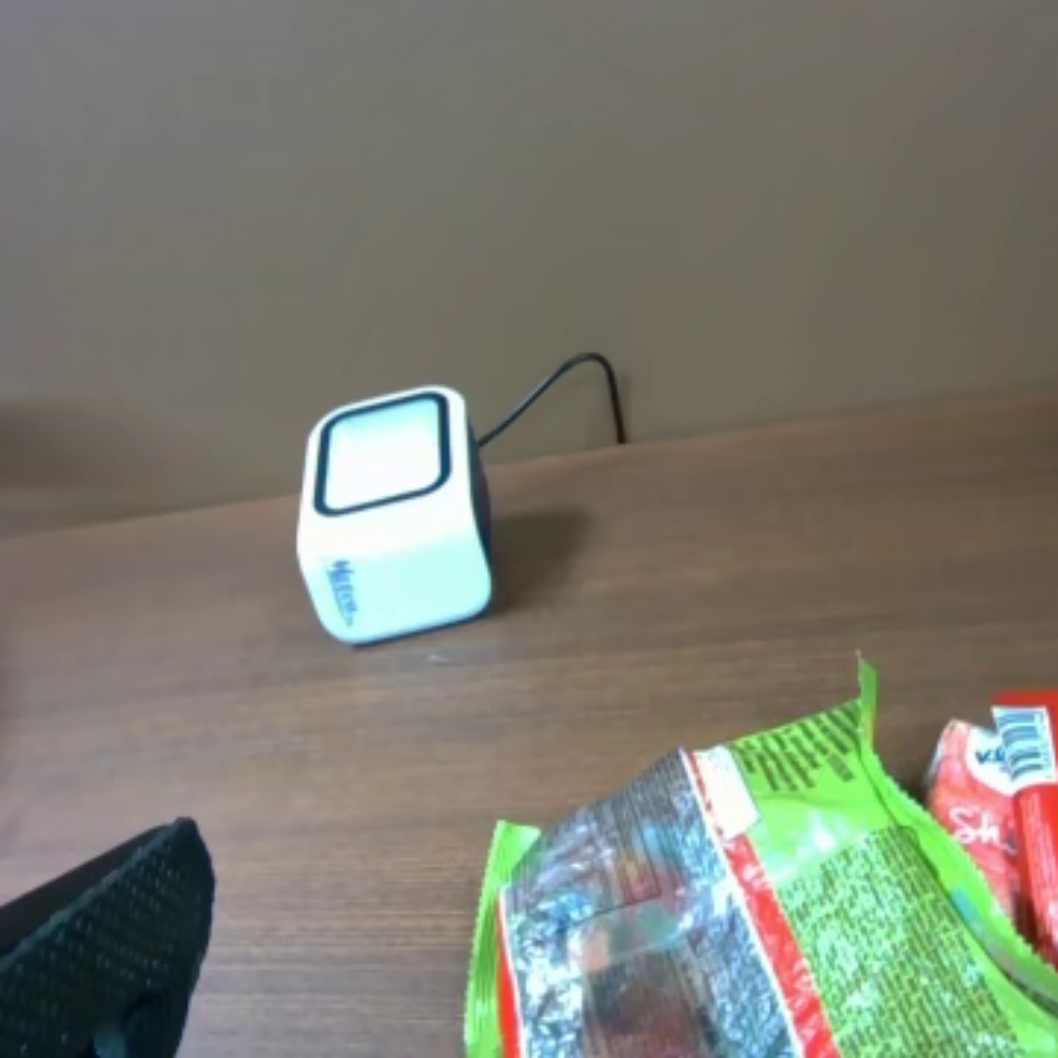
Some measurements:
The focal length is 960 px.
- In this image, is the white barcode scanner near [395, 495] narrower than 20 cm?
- yes
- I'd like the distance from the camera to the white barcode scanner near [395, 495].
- The camera is 47.3 cm from the white barcode scanner near [395, 495].
